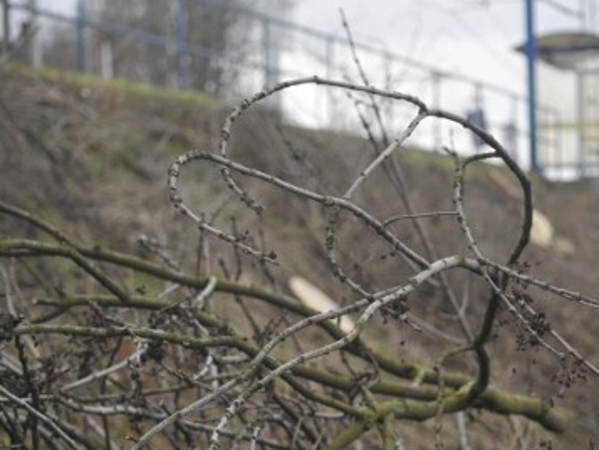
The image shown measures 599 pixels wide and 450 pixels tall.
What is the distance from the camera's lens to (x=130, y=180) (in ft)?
42.5

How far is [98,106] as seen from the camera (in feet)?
46.3

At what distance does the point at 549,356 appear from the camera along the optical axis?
12.9 m

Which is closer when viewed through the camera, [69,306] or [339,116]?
[69,306]

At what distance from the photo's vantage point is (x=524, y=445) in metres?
5.84

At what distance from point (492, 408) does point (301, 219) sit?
30.0ft

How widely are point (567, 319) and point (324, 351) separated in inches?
454

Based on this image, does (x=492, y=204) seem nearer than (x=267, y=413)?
No

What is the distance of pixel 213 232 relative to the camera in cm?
338

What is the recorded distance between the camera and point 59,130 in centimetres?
1291

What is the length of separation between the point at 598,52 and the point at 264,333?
997 inches

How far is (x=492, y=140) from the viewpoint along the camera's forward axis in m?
3.54

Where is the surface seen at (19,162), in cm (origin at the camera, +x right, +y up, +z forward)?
(-223, 50, 1141)

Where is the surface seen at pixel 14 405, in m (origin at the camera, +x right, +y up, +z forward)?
(-0.83, -0.52, 4.15)

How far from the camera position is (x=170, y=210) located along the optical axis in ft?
39.0

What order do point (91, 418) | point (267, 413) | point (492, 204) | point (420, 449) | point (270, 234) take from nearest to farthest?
point (267, 413), point (91, 418), point (420, 449), point (270, 234), point (492, 204)

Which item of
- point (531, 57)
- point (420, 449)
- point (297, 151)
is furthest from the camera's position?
point (531, 57)

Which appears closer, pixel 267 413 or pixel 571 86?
pixel 267 413

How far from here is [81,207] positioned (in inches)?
461

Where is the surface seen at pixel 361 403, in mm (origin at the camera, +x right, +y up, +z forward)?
(218, -628, 4989)

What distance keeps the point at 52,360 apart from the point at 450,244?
9518 mm

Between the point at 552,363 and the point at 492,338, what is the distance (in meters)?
8.47

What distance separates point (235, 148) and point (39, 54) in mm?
2351
